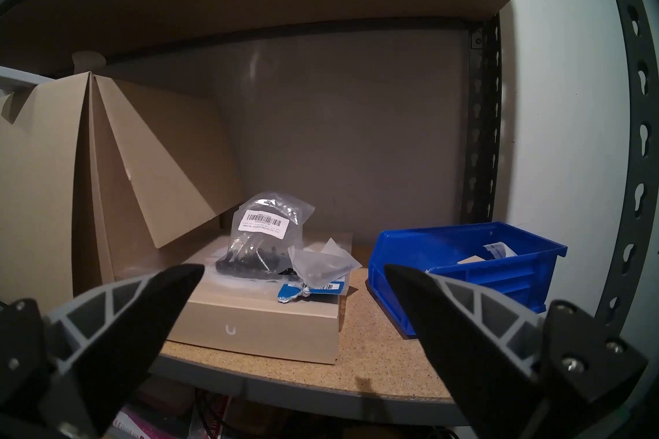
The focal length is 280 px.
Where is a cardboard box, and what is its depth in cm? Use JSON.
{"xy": [73, 179], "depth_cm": 23.4}
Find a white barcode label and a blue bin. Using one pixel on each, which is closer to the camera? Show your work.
White barcode label: at (256, 221), depth ≈ 29.5 cm
Blue bin: at (433, 251), depth ≈ 33.4 cm
Compare the depths: 29.5 < 33.4
Closer: white barcode label
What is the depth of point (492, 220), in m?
0.448
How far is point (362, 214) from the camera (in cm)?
49.3
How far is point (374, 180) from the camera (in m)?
0.477
